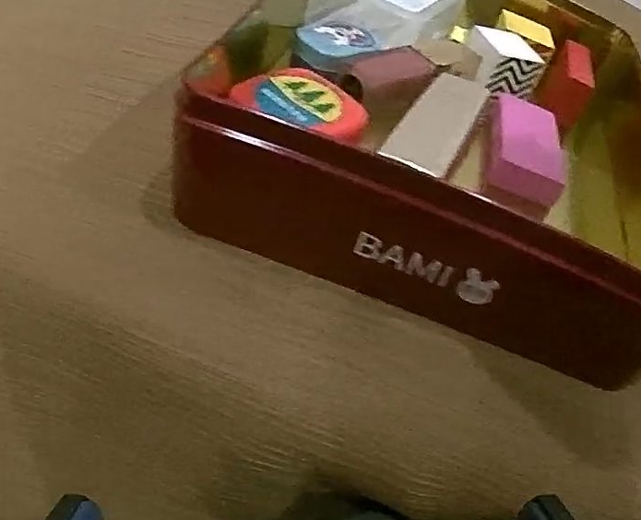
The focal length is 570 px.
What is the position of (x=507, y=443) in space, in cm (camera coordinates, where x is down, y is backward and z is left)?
(5.6, -16.4, -5.9)

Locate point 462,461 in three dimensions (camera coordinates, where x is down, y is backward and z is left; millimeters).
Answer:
(60, -159, -43)

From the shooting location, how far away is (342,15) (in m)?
0.257

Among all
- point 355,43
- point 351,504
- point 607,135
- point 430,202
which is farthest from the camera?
point 607,135

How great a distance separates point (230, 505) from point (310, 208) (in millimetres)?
119

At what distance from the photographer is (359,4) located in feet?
0.827

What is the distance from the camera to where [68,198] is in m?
0.195

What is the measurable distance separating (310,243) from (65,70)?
0.165 metres

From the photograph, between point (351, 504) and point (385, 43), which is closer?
point (351, 504)

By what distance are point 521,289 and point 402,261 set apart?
3.7 centimetres

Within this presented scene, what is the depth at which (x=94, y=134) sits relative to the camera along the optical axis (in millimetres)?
218

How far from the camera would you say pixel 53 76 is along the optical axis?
0.241 m

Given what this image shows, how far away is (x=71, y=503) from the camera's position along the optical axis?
0.090 metres

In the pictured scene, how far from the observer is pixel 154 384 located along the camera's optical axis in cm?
17.5

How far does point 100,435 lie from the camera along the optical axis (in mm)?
203

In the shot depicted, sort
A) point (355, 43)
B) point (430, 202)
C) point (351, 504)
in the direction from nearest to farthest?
point (430, 202) < point (351, 504) < point (355, 43)

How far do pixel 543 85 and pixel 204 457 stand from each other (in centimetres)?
25.3

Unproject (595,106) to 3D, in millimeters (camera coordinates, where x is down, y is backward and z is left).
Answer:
(-96, -302, -161)

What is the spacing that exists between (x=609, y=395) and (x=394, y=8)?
191 mm

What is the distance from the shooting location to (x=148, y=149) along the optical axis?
0.216 metres

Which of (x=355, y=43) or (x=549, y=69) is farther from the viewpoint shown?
(x=549, y=69)

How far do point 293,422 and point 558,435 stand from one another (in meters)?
0.087

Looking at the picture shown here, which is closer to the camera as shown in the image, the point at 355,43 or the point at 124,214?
the point at 124,214
